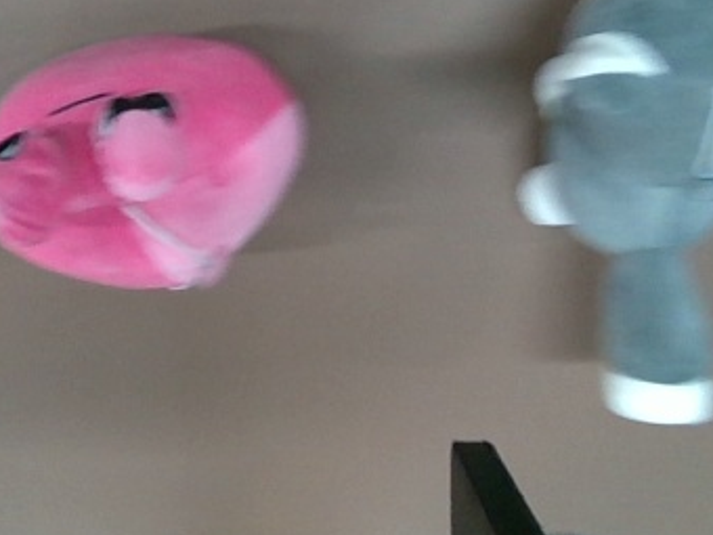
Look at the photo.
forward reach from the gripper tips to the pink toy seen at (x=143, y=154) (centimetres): 21
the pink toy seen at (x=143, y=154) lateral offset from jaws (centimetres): left 4
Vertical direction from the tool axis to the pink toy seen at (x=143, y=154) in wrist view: up
